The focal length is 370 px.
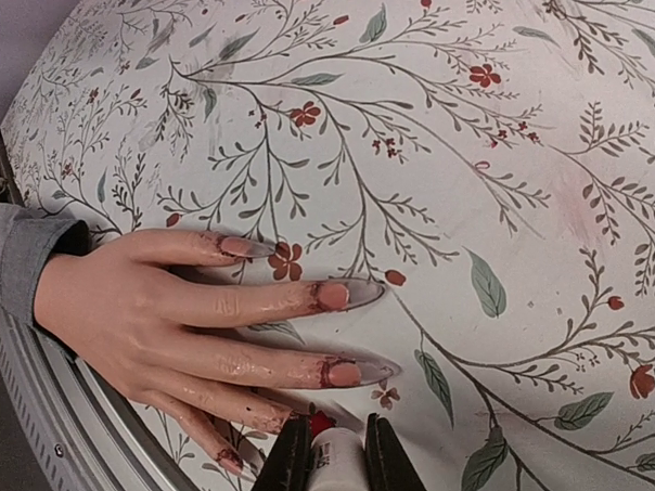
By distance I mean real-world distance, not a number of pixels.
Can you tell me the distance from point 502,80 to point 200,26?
0.726 ft

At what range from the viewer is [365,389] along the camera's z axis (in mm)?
134

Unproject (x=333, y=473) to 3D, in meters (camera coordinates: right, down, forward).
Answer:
(0.001, 0.047, 0.067)

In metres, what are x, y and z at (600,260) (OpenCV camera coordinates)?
(0.101, 0.006, 0.111)

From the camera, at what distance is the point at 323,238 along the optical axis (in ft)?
0.51

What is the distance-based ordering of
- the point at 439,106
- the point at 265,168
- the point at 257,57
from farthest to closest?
the point at 257,57 > the point at 265,168 > the point at 439,106

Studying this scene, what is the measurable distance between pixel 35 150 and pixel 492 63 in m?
0.44

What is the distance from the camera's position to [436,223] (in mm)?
139

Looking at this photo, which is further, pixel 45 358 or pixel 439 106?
pixel 45 358

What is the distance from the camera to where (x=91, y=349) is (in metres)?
0.16

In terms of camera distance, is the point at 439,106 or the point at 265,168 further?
the point at 265,168

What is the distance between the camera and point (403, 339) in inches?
5.24

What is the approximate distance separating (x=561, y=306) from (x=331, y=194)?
0.10 m

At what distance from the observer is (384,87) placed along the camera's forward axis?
0.533 feet

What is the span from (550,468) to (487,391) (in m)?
0.04

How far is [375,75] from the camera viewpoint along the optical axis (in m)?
0.17

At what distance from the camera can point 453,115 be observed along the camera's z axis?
0.480ft
